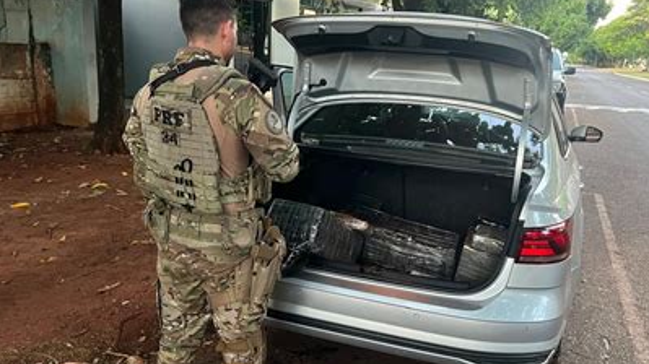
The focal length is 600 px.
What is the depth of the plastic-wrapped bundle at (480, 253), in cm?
297.9
